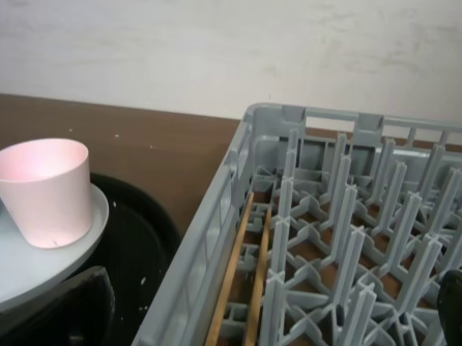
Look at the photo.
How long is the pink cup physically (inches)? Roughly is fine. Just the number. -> 4
